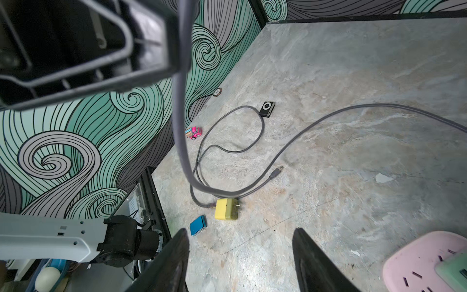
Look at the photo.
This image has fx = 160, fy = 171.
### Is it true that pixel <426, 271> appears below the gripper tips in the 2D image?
yes

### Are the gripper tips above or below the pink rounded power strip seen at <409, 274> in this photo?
above

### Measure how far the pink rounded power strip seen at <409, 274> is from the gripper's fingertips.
approximately 0.227 metres

